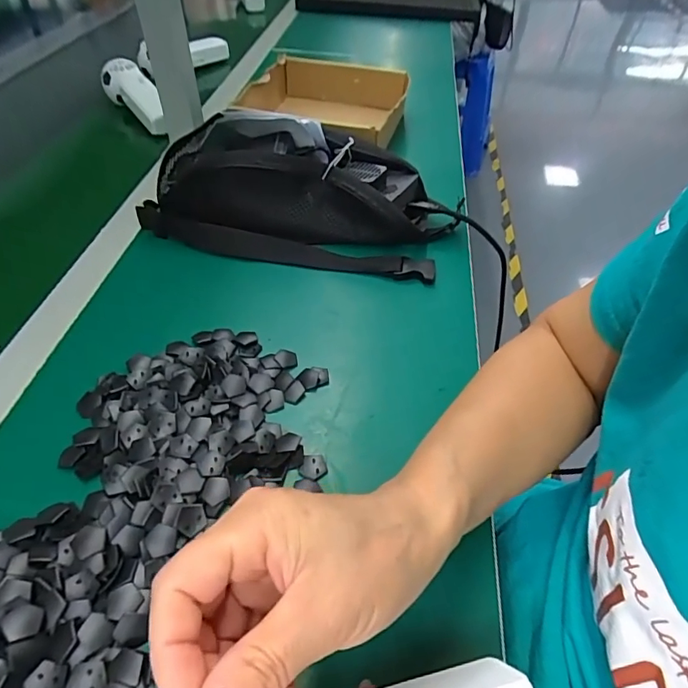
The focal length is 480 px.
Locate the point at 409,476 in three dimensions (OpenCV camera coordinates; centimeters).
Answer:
(3.2, 6.3, 22.9)

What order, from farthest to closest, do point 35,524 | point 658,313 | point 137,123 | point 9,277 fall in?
1. point 9,277
2. point 137,123
3. point 35,524
4. point 658,313

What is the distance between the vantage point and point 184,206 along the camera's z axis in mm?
473

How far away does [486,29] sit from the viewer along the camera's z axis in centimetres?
190.4

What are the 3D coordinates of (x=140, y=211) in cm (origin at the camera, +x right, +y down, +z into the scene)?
(-20.9, -13.5, 48.9)

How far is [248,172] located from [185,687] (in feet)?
1.350

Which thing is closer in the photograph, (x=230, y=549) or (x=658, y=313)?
(x=230, y=549)

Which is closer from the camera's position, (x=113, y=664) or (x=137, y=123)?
(x=113, y=664)

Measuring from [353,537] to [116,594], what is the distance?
0.549ft

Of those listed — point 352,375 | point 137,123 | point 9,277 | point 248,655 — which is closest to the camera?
point 248,655

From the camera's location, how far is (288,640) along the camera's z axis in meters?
0.159

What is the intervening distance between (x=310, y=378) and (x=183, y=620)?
0.227 metres

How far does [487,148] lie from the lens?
2287mm

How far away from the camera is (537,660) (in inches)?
10.71

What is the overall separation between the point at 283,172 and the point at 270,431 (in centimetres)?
25.8

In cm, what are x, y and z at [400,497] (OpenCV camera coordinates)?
(2.5, 6.8, 21.0)

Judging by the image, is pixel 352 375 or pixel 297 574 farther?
pixel 352 375

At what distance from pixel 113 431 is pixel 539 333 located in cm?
30.0

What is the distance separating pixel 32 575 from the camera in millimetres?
269

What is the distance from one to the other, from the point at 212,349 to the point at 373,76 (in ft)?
1.848

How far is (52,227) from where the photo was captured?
87.4cm

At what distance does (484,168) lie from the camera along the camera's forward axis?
2.294 meters

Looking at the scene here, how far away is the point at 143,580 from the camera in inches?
10.77
